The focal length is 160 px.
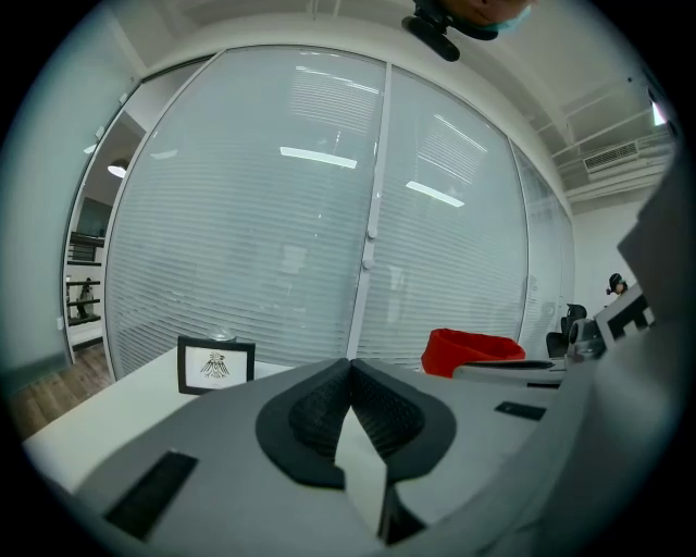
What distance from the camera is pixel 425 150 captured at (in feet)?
1.806

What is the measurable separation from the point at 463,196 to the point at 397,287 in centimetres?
52.2

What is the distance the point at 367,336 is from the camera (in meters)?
0.494

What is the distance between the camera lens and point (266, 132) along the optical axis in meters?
0.426

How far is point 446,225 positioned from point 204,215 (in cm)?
83.4

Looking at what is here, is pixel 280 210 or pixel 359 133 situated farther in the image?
pixel 359 133

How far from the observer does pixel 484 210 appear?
0.612 m

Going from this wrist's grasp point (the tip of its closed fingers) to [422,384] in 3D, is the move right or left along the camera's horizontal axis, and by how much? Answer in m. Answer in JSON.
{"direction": "right", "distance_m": 0.029}

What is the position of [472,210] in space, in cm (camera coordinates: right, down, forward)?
(55.1, -29.2, 59.3)

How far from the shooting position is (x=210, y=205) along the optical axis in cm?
39.5

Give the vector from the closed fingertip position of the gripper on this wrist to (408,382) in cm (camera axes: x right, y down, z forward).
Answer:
(2.2, 0.0, -3.9)

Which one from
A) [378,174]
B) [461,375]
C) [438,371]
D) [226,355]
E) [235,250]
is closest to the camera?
[461,375]

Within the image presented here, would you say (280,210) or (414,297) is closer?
(280,210)

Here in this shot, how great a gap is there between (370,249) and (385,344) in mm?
310

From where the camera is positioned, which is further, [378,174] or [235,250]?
[378,174]

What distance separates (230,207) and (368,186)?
0.441m

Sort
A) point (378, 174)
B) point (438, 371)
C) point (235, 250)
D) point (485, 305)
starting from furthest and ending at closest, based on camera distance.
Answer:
1. point (485, 305)
2. point (378, 174)
3. point (235, 250)
4. point (438, 371)

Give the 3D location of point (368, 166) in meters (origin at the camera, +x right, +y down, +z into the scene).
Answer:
(0.069, -0.377, 0.500)

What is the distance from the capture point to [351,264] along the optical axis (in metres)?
0.489

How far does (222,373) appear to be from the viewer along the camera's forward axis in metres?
0.232

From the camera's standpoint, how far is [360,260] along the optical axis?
494 mm

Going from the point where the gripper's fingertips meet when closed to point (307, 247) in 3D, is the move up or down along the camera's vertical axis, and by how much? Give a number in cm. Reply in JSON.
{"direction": "up", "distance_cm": 13.7}

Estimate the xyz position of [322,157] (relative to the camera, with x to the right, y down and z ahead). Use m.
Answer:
(-0.084, -0.394, 0.468)

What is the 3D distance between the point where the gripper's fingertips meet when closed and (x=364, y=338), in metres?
0.411

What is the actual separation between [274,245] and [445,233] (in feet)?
1.954

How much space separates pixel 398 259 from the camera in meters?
0.517

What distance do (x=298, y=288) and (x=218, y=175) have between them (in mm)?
460
